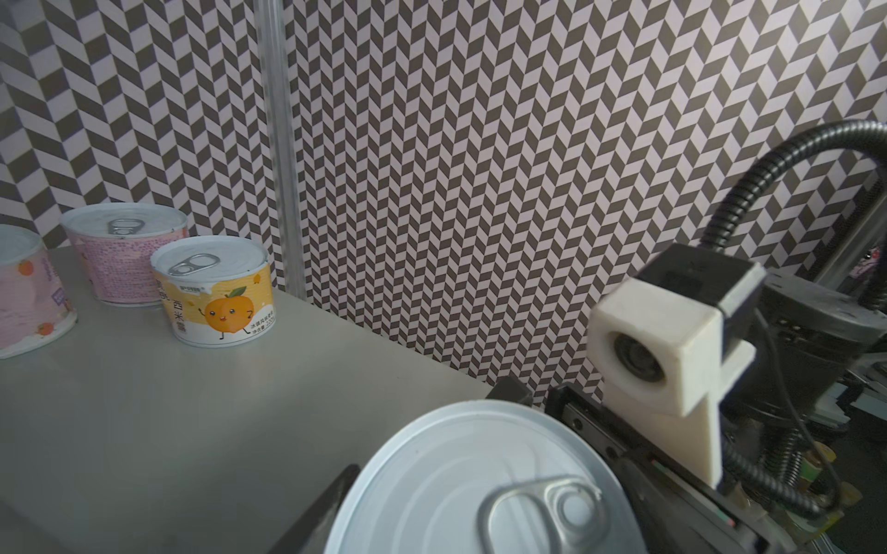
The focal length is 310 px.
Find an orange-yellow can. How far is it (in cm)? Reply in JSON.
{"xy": [210, 272], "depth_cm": 23.9}
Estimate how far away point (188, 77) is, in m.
0.475
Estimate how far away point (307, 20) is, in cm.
54.6
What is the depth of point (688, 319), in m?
0.087
